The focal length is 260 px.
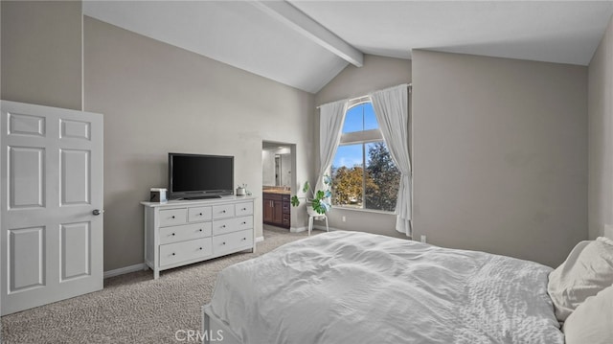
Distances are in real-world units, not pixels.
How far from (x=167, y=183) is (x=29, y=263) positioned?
1606mm

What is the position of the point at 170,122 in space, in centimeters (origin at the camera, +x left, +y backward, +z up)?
(198, -380, 72)

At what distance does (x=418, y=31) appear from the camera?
3.12 metres

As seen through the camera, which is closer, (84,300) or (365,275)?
(365,275)

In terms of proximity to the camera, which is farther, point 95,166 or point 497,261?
point 95,166

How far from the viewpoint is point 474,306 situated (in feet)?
3.97

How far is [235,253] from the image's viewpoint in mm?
4148

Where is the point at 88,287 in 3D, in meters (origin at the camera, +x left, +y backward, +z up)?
(2.26, -2.73, -1.20)

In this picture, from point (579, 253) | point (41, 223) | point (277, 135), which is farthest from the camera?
point (277, 135)

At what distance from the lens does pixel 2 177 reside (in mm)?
2281

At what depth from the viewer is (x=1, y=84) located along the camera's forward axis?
2.41 meters

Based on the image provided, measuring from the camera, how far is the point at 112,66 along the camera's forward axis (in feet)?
10.8

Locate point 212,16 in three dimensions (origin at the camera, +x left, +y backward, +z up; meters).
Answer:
(1.29, -3.59, 2.12)

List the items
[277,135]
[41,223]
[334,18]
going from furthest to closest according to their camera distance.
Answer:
[277,135] → [334,18] → [41,223]

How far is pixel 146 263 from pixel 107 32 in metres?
2.99

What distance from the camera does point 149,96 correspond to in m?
3.61

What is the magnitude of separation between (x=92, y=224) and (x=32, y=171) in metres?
0.71

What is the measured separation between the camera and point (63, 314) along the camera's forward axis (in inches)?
91.2

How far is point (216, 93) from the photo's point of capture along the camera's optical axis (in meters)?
4.33

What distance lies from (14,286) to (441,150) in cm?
474

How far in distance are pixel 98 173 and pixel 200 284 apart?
163 centimetres

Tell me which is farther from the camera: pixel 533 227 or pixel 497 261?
pixel 533 227

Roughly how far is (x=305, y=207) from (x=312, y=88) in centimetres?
264
